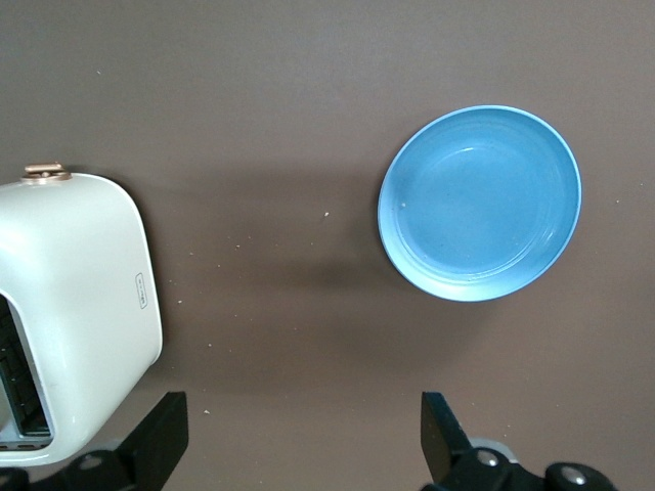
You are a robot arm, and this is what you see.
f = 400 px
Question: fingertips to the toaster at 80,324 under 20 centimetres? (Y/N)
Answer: N.

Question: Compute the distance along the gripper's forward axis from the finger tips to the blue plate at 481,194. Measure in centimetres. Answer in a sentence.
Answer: Projected onto the approach axis, the distance from the fingertips to the blue plate at 481,194 comes to 25.1 centimetres.

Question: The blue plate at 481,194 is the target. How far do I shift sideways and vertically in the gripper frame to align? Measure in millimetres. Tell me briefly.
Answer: Shift 164 millimetres right and 97 millimetres up.

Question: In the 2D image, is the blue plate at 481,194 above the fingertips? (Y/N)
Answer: Y.

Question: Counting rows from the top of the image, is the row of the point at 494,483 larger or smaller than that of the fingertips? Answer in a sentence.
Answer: The row number is larger for the point at 494,483.

